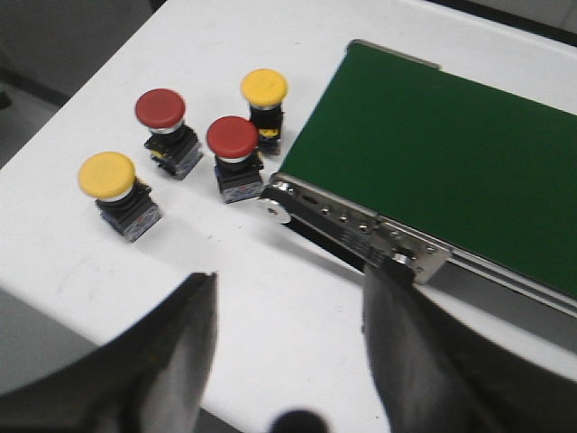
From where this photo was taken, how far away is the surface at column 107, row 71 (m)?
I'd say 0.457 m.
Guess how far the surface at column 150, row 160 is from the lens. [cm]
It's 40.3 cm away.
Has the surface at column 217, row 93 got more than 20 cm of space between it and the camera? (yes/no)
Yes.
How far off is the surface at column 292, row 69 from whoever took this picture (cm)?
46.3 cm, roughly.
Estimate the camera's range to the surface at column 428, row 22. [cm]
Around 49.7 cm.
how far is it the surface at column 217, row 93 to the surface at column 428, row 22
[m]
About 0.251 m.
